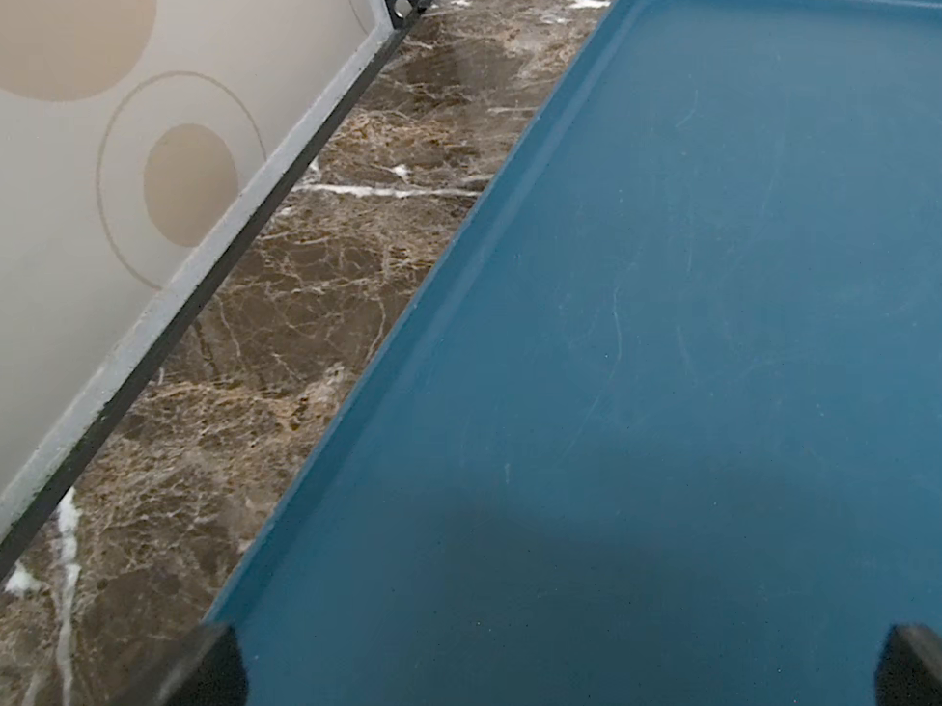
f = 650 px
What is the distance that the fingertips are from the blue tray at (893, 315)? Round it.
around 0.16 meters

